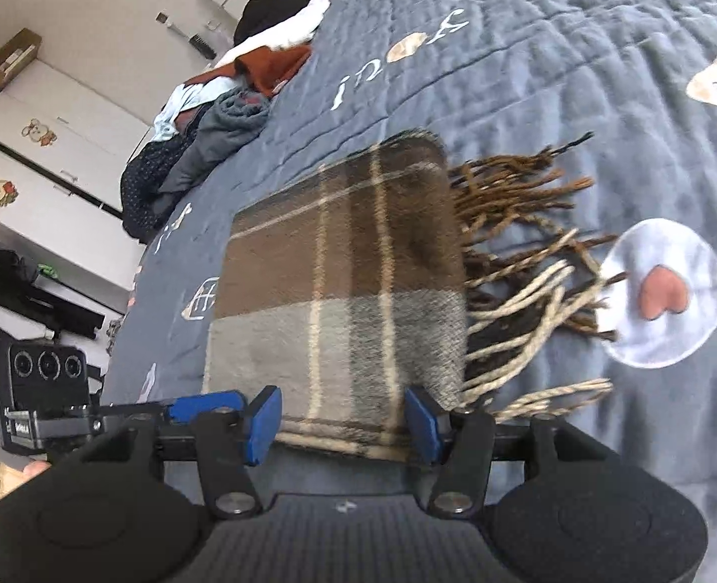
How far off is the spot at pixel (x=107, y=187) from the grey quilt at pixel (x=574, y=70)?
A. 237.9 centimeters
B. 102.9 centimeters
C. 156.4 centimeters
D. 67.6 centimeters
Answer:
A. 237.9 centimeters
What depth would a depth sensor at the camera report for the grey quilt at pixel (x=574, y=70)?
A. 9.2 centimeters
B. 13.3 centimeters
C. 19.2 centimeters
Answer:
C. 19.2 centimeters
depth from camera for the spot at pixel (x=536, y=357)
A. 27.1 centimeters
B. 14.8 centimeters
Answer:
B. 14.8 centimeters
The spot at pixel (x=105, y=71) vs the spot at pixel (x=151, y=185): is the first one nearer the camera?
A. Yes
B. No
Answer:
B. No
